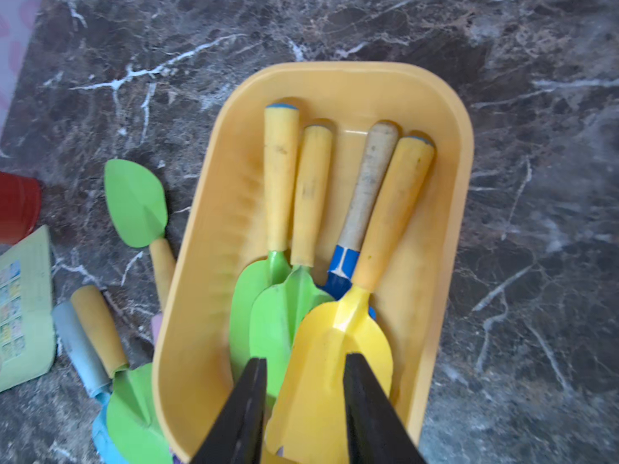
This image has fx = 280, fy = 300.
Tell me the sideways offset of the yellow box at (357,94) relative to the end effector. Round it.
Right: 4 centimeters
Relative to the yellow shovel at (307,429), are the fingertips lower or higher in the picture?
Higher
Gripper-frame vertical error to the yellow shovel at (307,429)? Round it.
Down: 9 centimeters
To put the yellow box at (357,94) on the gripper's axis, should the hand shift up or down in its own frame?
Up
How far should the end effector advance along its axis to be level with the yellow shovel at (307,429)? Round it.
Around 3 centimeters
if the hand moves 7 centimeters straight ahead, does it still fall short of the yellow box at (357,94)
Yes
